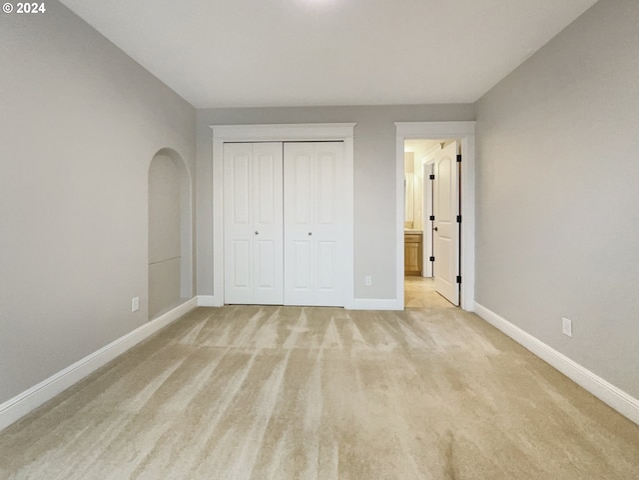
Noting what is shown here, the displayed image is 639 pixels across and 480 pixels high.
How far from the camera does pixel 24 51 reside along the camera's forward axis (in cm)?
169

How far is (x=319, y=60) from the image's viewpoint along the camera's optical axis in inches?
103

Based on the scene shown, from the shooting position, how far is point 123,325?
253 centimetres

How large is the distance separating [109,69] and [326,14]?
5.72 feet

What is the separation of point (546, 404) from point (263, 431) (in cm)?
166

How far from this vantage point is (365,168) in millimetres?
3678

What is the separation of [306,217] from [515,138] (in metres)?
2.32

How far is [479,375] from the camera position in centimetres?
213

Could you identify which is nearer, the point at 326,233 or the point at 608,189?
the point at 608,189

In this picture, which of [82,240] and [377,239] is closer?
[82,240]

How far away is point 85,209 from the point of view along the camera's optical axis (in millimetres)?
2119

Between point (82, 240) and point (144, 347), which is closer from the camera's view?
point (82, 240)

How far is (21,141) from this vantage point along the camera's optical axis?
1.67 metres

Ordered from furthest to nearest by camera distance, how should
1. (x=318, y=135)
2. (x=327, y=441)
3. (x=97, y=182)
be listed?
(x=318, y=135), (x=97, y=182), (x=327, y=441)

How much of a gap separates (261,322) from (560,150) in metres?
3.06

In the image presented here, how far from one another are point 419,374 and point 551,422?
0.75 meters

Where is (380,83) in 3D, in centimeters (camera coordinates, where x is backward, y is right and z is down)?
(-304, 63, -159)

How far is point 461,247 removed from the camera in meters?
3.69

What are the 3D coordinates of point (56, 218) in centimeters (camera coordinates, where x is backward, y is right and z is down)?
(-190, -167, -14)

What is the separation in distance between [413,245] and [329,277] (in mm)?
2910

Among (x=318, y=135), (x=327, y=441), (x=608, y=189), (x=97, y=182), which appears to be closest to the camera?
(x=327, y=441)

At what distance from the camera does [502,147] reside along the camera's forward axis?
2994 mm

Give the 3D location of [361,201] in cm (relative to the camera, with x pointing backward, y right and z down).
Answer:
(-369, 52, -48)
